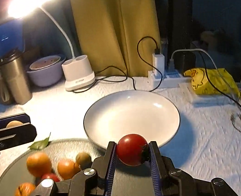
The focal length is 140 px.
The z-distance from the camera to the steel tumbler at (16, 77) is 13in.
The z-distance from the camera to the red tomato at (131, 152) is 4in.
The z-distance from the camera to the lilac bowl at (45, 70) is 16in.
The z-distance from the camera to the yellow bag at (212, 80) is 11in.
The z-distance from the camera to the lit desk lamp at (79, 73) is 17in.
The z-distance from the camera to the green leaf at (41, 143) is 10in.
